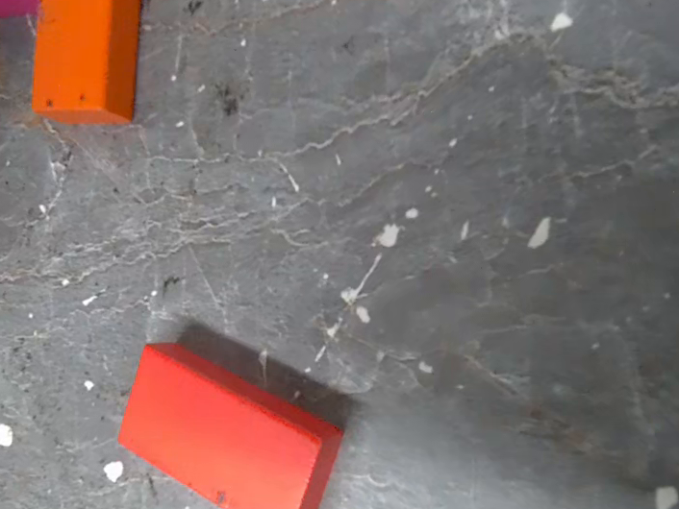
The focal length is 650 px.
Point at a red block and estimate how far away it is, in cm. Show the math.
Pixel: (228, 442)
Opposite edges: (198, 494), (254, 386)
Size in pixels = √((254 − 198)² + (494 − 386)²) = 122 px
Physical size ≈ 3.2 cm
Distance from the camera = focal length × physical size ÷ size in pixels = 650 × 3.2 ÷ 122 = 17.0 cm
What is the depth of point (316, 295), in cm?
17.8
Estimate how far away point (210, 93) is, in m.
0.19
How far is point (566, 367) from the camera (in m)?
0.15
